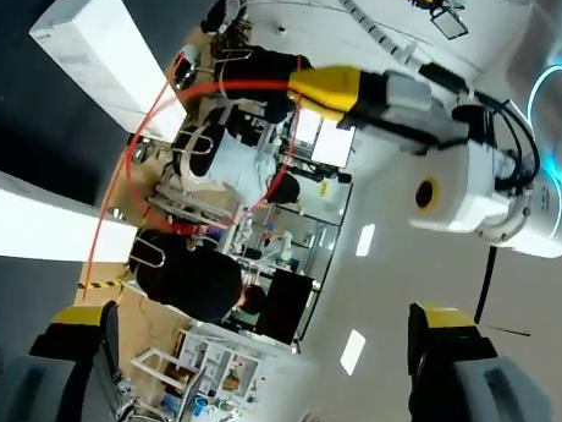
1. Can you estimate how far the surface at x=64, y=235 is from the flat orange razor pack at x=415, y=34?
flat orange razor pack not visible
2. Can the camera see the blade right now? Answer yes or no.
no
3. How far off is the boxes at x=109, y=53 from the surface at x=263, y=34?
approximately 2.93 meters
